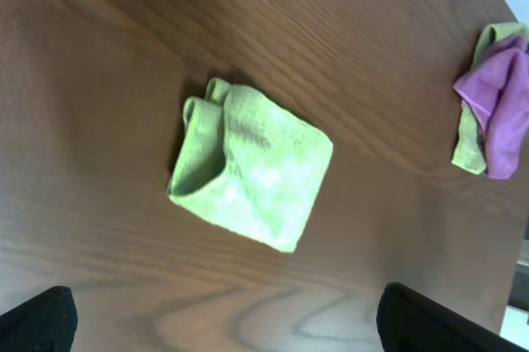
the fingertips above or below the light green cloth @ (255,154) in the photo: Below
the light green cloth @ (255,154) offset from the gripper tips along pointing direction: 17.8 cm
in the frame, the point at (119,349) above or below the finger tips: Below
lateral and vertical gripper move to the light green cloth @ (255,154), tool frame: Right: 2.8 cm; down: 2.3 cm
